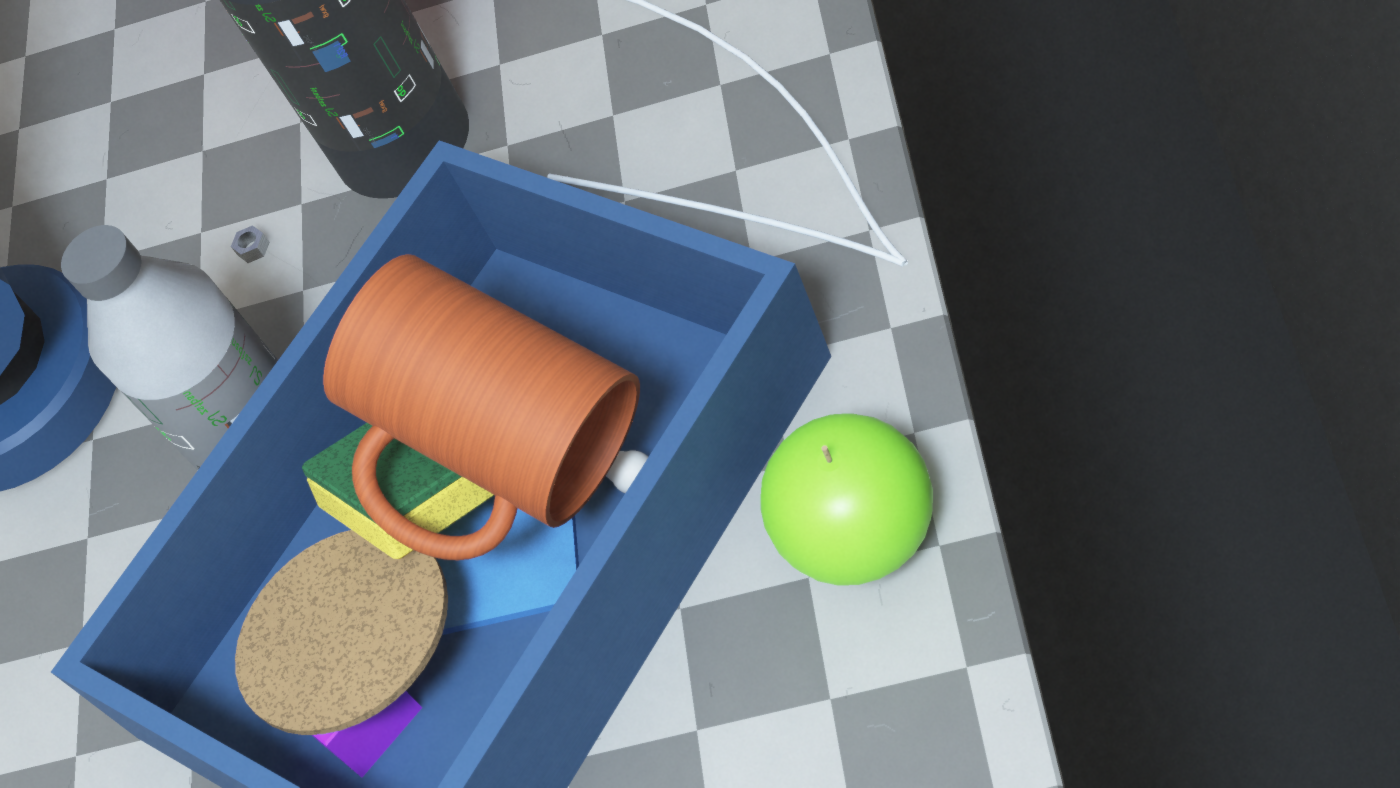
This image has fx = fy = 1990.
### How far into the scene is the bottle at (166,339), counting from the camera?
Options: 24 cm | 86 cm | 46 cm
86 cm

### What's the range from the camera to the coaster at (339,634)?
Options: 85 cm | 48 cm
85 cm

### Which of the nut at (245,240) and the mug at (474,401) is at the front, depth-wise?
Options: the mug | the nut
the mug

### How far back from the lens is the spot at (1219,693)?
Options: 105 cm | 211 cm | 149 cm | 300 cm
149 cm

### Distance from the mug at (474,401) to the nut at (245,240)?
Options: 11 cm | 49 cm | 29 cm | 18 cm
29 cm

### In this image, which is closer: the spot at (699,486) or the spot at (1242,471)?
Options: the spot at (1242,471) | the spot at (699,486)
the spot at (699,486)

### Distance of the spot at (319,170) from the lens?
Options: 51 cm | 468 cm | 106 cm | 223 cm
106 cm

